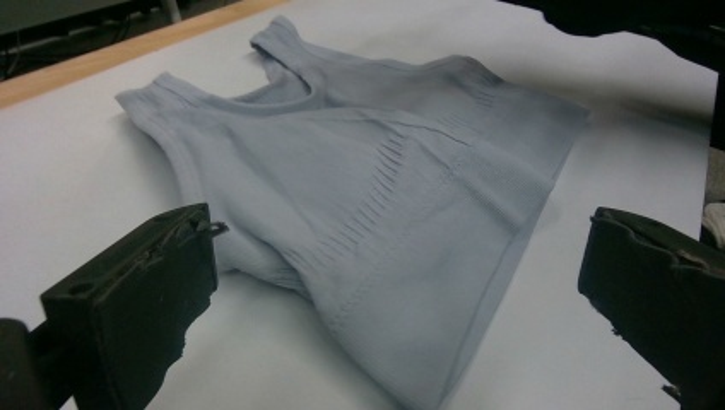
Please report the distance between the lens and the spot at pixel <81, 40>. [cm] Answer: 158
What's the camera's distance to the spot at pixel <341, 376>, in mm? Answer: 177
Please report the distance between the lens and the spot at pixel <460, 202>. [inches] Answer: 9
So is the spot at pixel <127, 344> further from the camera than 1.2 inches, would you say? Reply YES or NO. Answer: YES.
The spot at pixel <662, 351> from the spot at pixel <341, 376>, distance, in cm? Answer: 14
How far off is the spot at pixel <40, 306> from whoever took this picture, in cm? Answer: 20
